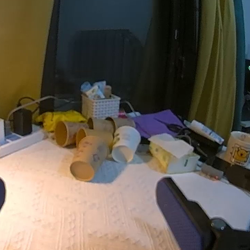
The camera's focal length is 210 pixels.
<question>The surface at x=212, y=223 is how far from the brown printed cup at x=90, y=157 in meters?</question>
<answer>approximately 0.347 meters</answer>
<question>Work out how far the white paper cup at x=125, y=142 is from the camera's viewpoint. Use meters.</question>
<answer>approximately 0.496 meters</answer>
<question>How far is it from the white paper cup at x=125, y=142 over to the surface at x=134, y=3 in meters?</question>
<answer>approximately 0.848 meters</answer>
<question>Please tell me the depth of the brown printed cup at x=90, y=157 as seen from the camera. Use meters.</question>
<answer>approximately 0.410 meters</answer>
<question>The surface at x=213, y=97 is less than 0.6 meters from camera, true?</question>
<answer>no</answer>
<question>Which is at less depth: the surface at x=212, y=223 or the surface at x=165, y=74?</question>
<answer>the surface at x=212, y=223</answer>
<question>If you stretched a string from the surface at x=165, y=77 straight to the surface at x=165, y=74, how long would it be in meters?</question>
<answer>approximately 0.019 meters</answer>
